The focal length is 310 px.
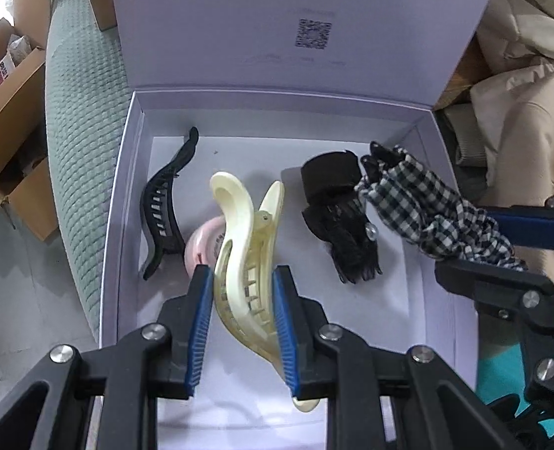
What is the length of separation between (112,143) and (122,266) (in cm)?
9.7

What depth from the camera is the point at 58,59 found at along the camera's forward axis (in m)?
0.22

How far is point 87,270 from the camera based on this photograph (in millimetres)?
176

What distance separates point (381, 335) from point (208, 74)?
0.21m

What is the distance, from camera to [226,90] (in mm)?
179

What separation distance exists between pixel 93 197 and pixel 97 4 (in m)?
0.20

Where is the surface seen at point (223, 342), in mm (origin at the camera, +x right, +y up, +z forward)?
(-33, -76, 185)

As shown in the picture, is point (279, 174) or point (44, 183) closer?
point (279, 174)

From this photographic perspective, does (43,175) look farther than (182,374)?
Yes

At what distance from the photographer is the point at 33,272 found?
548 millimetres

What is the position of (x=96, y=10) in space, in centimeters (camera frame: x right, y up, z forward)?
(-17.5, 20.9, 20.8)

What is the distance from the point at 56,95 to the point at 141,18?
0.17 meters

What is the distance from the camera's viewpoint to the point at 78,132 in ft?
0.66

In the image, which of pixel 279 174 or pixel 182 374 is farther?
pixel 279 174

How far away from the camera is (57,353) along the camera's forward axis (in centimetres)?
6.0

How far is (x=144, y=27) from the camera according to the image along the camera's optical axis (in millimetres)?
127

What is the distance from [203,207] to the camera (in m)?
0.20

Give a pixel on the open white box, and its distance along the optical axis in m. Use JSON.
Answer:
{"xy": [125, 182], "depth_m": 0.167}
